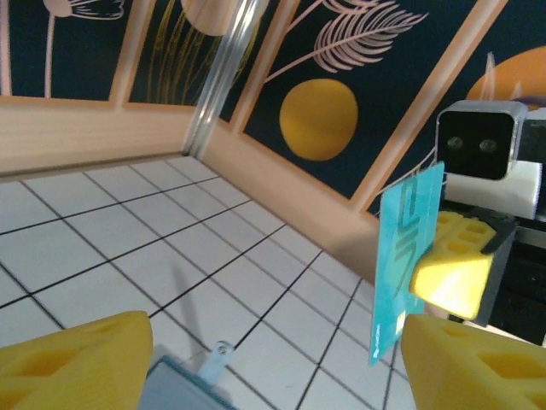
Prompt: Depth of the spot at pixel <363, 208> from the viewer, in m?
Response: 0.743 meters, roughly.

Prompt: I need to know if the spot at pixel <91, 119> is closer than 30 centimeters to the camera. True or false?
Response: false

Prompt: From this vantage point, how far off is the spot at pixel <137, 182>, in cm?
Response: The depth is 63.4 centimeters.

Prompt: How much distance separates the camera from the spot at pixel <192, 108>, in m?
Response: Roughly 0.810 meters from the viewpoint.

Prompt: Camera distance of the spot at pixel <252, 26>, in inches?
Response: Depth: 29.7 inches.

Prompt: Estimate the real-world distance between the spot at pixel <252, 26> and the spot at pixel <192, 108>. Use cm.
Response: Around 23.1 centimeters.

